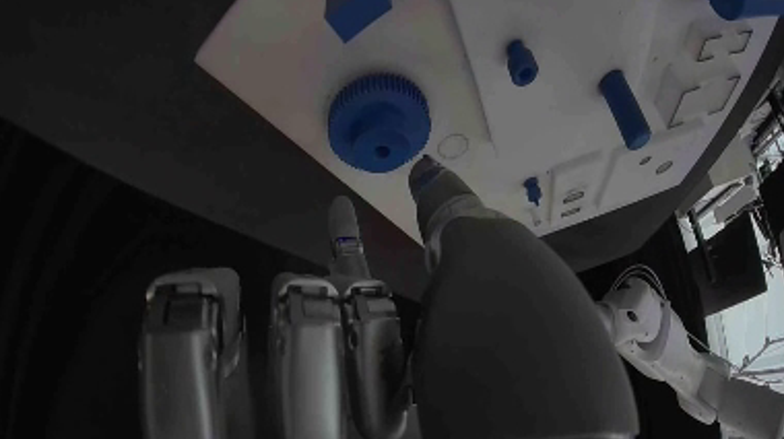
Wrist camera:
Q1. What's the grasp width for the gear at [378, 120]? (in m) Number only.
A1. 0.057

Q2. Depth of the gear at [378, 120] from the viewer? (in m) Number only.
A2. 0.139

